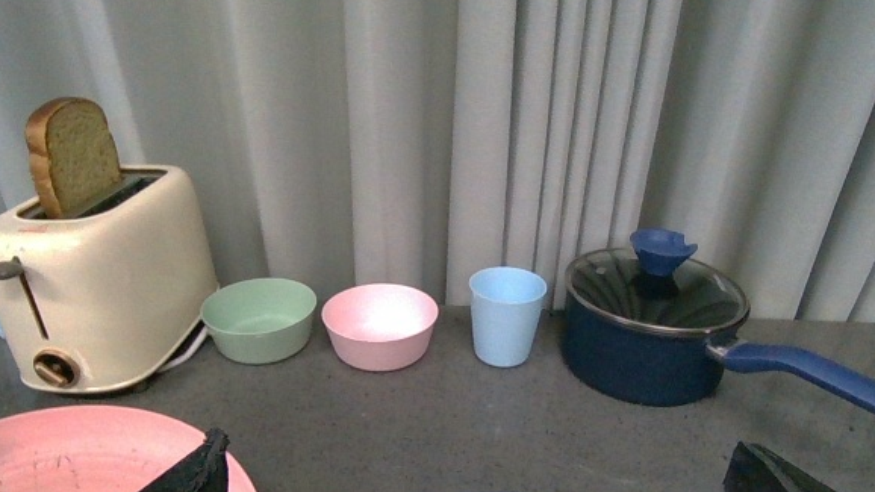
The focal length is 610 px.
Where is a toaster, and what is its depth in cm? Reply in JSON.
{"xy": [97, 292], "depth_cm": 50.5}
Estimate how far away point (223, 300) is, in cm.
66.0
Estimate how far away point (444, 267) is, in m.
0.735
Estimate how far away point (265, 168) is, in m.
0.647
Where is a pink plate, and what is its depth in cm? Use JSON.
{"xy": [31, 479], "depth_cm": 41.4}
